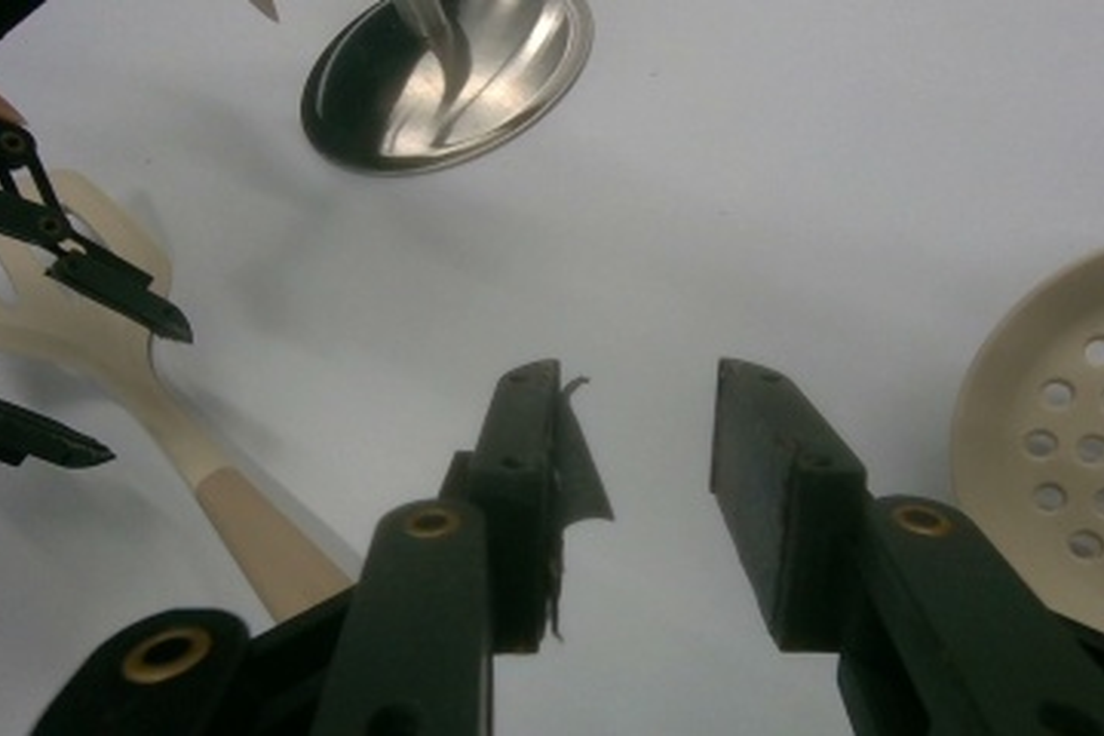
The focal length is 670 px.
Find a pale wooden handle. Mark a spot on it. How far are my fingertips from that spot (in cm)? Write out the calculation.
Where the fingertips would meet: pixel (630, 406), depth ≈ 11.2 cm
Pale wooden handle: pixel (295, 578), depth ≈ 21.3 cm
Forward = object depth - fingertip depth = 21.3 - 11.2 = 10.1 cm
Right of the fingertips ≈ -9.9 cm
Down from the fingertips ≈ 6.1 cm
Straight-line distance = √(forward² + right² + down²) = √(10.1² + (-9.9)² + 6.1²) = 15.4 cm
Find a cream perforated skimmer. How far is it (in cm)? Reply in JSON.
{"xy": [1093, 415], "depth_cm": 15.6}
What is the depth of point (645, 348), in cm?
22.5
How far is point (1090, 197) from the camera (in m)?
0.213
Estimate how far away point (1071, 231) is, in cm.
20.9
